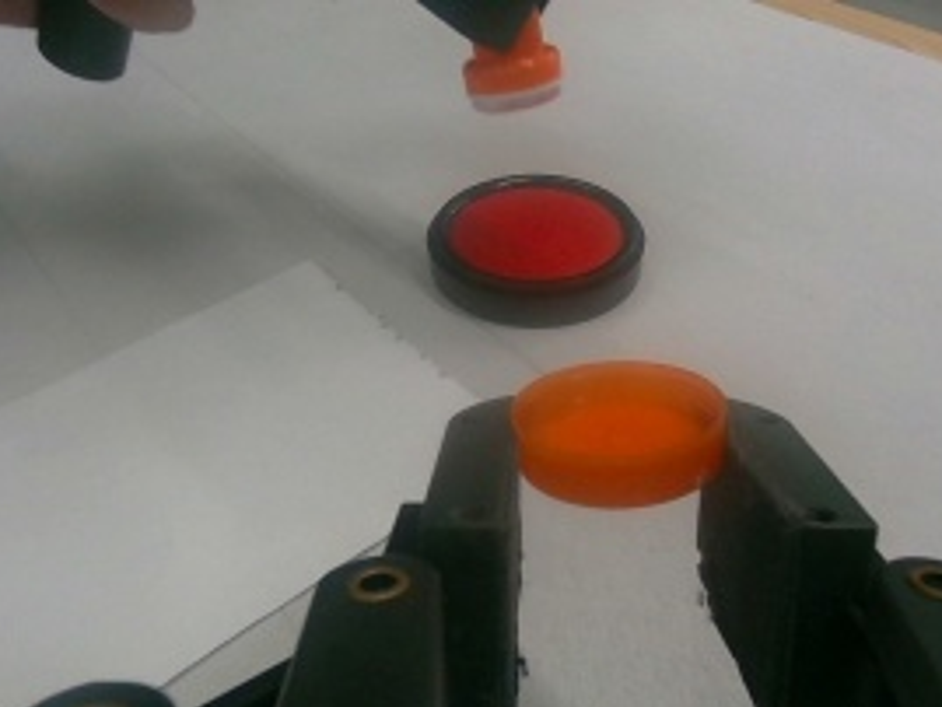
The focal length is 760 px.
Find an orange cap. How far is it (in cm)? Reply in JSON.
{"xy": [513, 78], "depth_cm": 19.2}
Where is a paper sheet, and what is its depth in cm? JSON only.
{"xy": [43, 554], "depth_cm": 17.1}
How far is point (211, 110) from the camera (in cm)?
32.7
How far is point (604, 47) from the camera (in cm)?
37.7
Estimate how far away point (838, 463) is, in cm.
19.2
